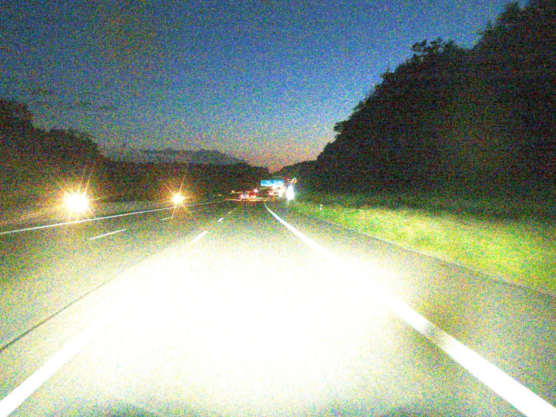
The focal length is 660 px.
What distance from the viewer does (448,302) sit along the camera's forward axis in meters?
10.0

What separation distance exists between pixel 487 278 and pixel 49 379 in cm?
952

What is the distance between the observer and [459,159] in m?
47.4

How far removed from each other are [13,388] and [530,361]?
15.3 feet

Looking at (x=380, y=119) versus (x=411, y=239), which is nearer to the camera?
(x=411, y=239)

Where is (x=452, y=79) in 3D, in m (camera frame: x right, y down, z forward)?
(19.76, -13.95, 74.94)

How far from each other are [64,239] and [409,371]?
59.7 ft

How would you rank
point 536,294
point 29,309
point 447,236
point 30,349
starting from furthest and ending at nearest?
1. point 447,236
2. point 536,294
3. point 29,309
4. point 30,349

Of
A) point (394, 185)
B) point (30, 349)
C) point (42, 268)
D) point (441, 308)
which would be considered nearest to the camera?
point (30, 349)

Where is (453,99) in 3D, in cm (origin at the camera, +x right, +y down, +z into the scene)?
(1847, -1095, 6970)

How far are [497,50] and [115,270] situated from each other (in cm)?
5333

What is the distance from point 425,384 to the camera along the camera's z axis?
561cm

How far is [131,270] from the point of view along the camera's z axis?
13.5 m

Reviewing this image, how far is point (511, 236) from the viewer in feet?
46.8

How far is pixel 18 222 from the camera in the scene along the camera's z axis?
31.3 metres

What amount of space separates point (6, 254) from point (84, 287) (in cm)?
630

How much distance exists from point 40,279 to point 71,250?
615 cm

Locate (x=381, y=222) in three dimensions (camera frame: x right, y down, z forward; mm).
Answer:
(4246, 546, 27219)

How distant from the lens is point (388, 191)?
4702 cm

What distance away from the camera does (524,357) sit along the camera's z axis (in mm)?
6562

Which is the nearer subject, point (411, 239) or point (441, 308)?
point (441, 308)

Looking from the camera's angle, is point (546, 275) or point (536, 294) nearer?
point (536, 294)

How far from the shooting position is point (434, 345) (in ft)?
23.3
